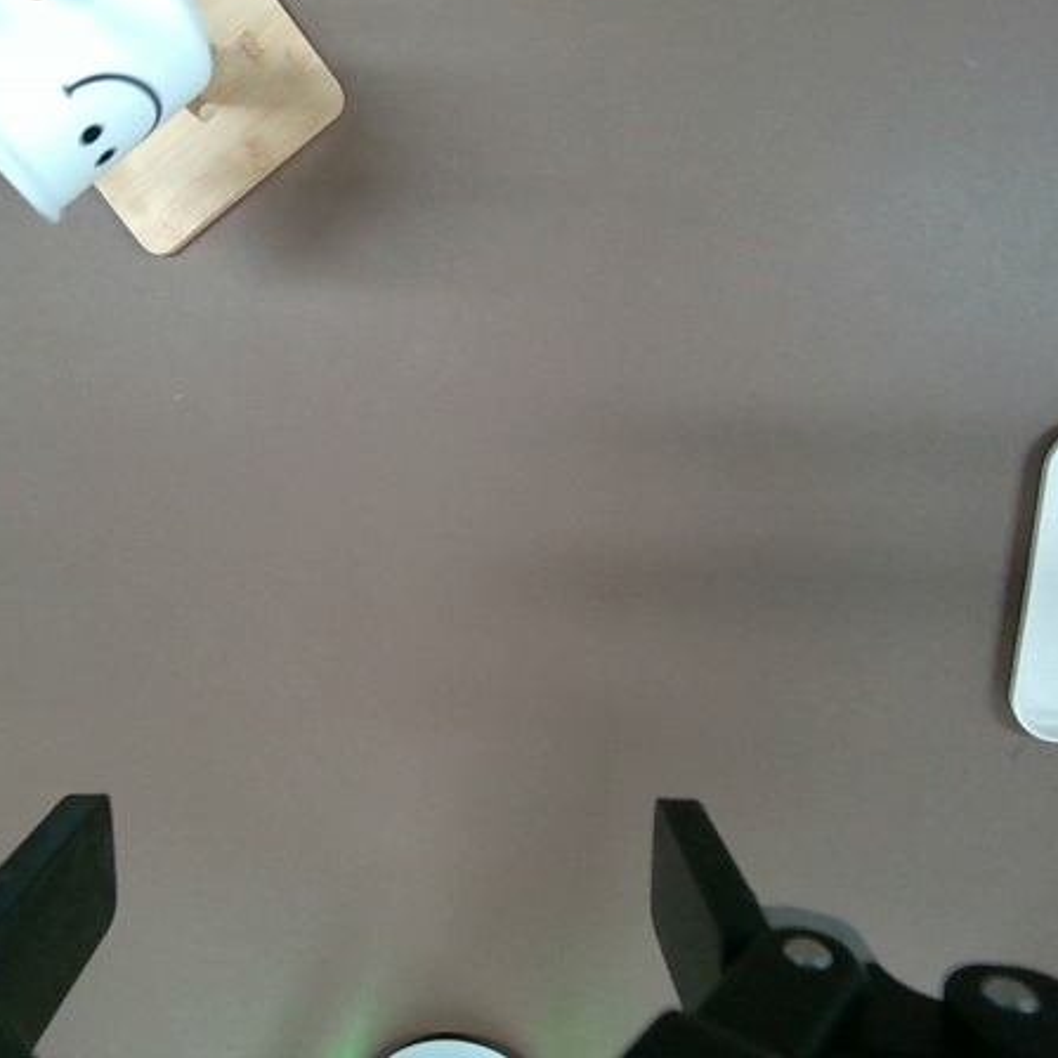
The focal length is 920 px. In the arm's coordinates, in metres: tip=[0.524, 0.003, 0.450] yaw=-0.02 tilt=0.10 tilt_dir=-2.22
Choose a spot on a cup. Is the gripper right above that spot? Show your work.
Cup: at (60, 79)
Where the gripper would land: (467, 478)
Error right in the picture ~ -0.123 m
Error up in the picture ~ 0.180 m
Picture right, in the arm's axes = (cos(yaw), sin(yaw)) = (cos(-0.02), sin(-0.02)) = (1.000, -0.020)
Picture up, in the arm's axes = (-sin(yaw), cos(yaw)) = (0.020, 1.000)
Move = error right * picture right + error up * picture up = -0.123 * (1.000, -0.020) + 0.180 * (0.020, 1.000) = (-0.119, 0.182) m
Target = tip + move = (0.524, 0.003) + (-0.119, 0.182) = (0.405, 0.185) m
Distance to move = sqrt((-0.119)**2 + 0.182**2) = 0.217 m
Lined up (within 0.02 m)? 0.217 >= 0.02, so no
